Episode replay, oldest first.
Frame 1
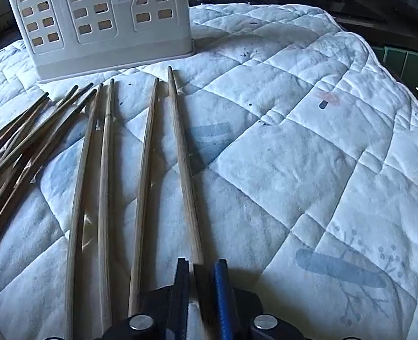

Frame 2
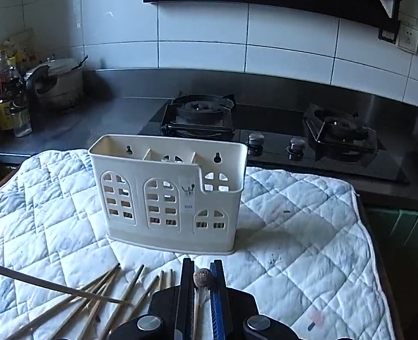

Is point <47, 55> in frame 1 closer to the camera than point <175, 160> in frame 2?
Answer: yes
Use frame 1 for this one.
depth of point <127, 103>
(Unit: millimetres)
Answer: 233 millimetres
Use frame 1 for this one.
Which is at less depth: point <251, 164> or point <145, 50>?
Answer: point <251, 164>
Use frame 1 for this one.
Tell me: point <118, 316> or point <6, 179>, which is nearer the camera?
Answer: point <118, 316>
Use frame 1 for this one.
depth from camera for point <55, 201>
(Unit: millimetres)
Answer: 161 millimetres
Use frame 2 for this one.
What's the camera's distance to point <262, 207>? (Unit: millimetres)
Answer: 484 millimetres
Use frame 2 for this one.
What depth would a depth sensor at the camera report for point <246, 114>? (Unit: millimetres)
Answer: 948 millimetres
